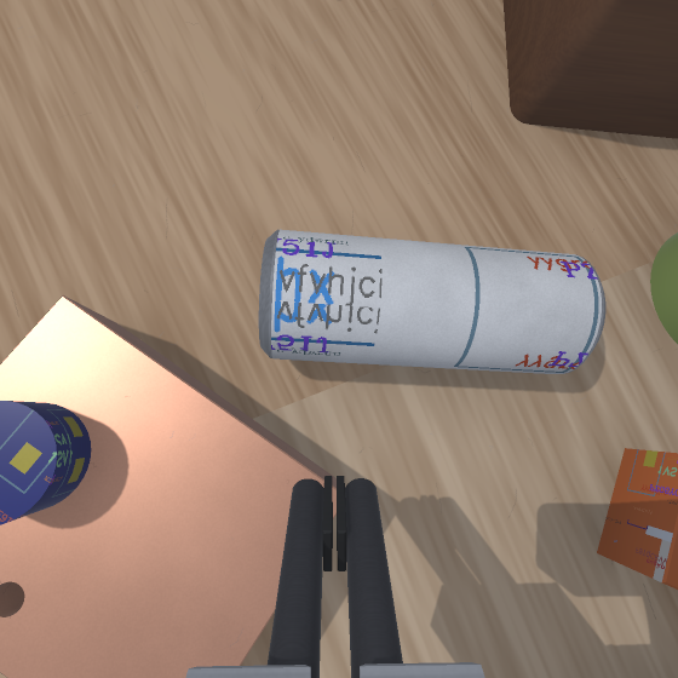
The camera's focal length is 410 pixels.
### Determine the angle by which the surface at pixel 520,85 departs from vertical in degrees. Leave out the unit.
0

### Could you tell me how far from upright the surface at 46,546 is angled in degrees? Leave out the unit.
90

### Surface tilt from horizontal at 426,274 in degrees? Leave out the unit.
9

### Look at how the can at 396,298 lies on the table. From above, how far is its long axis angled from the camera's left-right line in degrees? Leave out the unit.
2

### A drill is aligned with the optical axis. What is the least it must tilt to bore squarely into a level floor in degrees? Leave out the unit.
12

